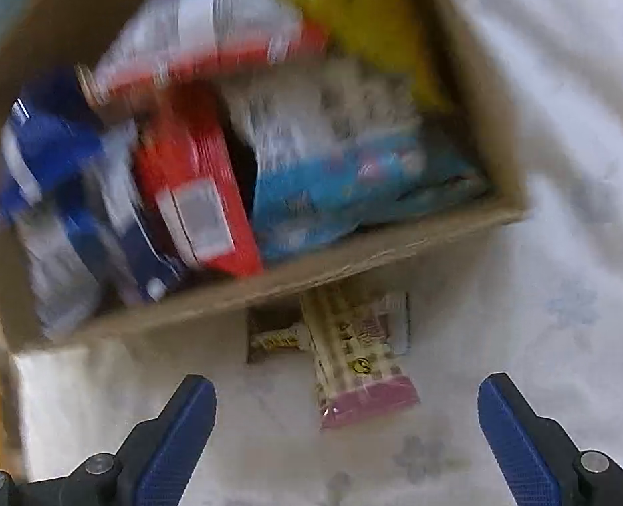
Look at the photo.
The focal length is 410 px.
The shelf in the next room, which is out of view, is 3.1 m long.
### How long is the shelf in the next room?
3.1 m

### Can you measure the red pack @ (200, 195) to the open cardboard box @ (377, 262)? Round it.
About 9 centimeters

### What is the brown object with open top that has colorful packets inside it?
A cardboard box

### So how much further back is the red pack @ (200, 195) than the open cardboard box @ (377, 262), then? Round it.
About 6 centimeters

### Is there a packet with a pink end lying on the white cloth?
Yes, there is

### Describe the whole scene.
An open cardboard box filled with colorful packets sits on a pale cloth with a faint flower pattern. A checkered packet with a pink end lies outside the box, on top of other small items. Two dark gripper fingers with blue pads reach in from the bottom corners.

